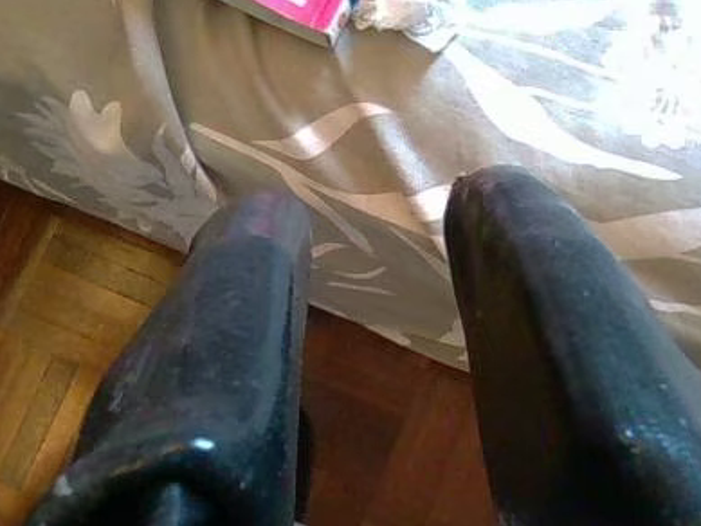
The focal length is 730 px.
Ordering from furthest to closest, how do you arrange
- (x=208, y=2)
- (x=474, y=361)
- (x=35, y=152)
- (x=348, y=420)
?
1. (x=348, y=420)
2. (x=35, y=152)
3. (x=208, y=2)
4. (x=474, y=361)

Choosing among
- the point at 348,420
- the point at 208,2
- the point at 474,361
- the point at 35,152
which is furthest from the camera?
the point at 348,420

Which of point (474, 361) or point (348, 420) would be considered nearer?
point (474, 361)

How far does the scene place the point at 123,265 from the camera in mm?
699

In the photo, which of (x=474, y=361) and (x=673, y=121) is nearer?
(x=474, y=361)

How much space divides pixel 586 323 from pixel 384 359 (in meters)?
0.637

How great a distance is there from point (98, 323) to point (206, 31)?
474mm

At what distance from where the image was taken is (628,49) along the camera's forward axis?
0.962 ft

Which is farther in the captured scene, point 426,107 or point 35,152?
point 35,152

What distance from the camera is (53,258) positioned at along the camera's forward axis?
700 mm

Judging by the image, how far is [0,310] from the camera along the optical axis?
698mm

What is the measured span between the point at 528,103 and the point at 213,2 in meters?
0.131

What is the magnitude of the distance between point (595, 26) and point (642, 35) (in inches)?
0.79

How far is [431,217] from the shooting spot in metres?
0.309

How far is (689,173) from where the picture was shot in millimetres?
293

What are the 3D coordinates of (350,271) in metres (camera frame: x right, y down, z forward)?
(-0.001, 0.004, 0.396)

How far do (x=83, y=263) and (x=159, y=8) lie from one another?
18.27 inches

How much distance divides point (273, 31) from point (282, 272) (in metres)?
0.233

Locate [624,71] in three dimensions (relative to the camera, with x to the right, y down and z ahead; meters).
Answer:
(0.112, -0.079, 0.293)

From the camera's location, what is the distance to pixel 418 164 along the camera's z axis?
0.983 ft

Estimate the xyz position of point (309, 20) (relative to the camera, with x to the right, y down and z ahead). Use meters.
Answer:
(-0.016, -0.091, 0.271)

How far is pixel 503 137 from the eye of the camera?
0.294 m

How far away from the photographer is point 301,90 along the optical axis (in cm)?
29.3
